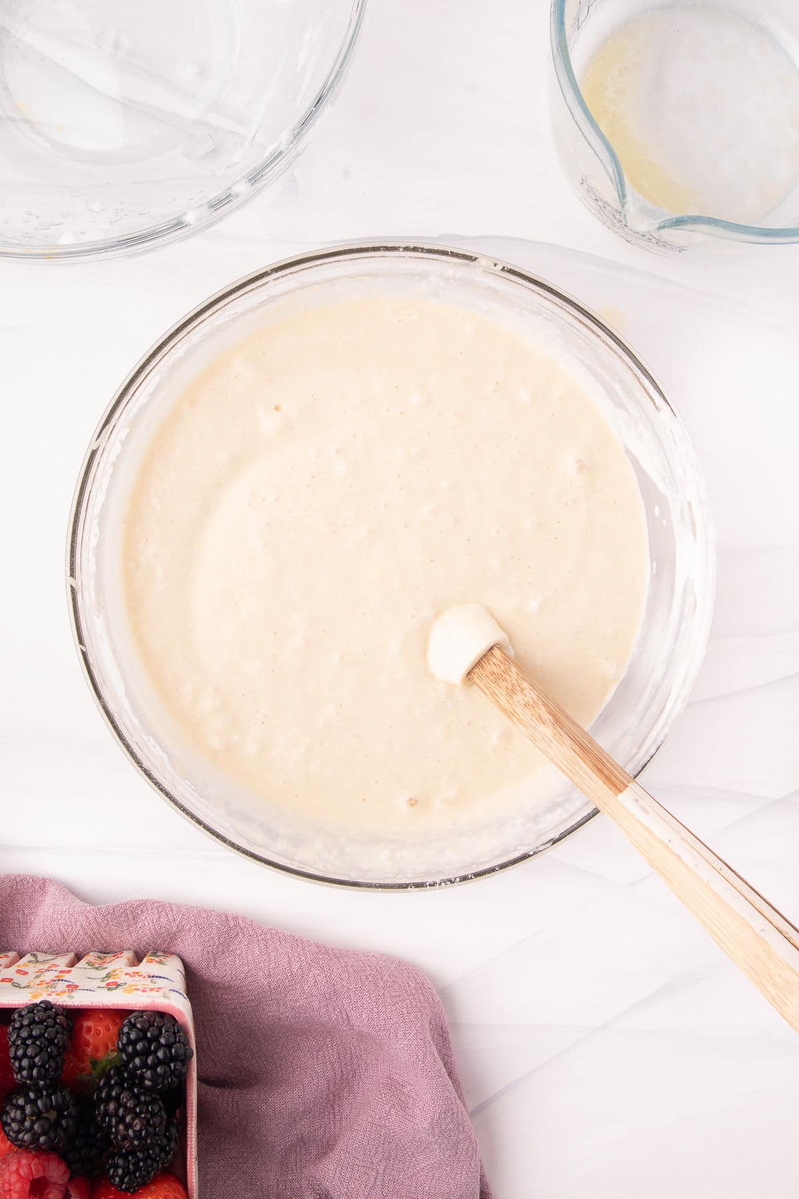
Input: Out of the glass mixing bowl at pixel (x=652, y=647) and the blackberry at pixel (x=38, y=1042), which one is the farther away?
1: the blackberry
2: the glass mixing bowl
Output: 2
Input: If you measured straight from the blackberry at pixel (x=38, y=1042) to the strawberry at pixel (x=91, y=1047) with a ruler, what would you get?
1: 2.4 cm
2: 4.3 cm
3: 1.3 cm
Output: 1
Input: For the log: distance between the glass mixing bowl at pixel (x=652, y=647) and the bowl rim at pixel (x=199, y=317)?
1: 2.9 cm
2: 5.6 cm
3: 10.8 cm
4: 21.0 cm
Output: 4
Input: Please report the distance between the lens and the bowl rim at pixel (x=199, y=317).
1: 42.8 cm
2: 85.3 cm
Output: 1
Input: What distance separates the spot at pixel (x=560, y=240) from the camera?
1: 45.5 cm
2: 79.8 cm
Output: 1
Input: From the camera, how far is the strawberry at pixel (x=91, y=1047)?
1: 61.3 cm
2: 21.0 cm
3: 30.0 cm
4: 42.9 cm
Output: 4
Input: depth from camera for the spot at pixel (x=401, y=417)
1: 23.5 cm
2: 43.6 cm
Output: 2
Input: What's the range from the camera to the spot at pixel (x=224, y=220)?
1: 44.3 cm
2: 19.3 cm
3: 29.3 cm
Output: 1
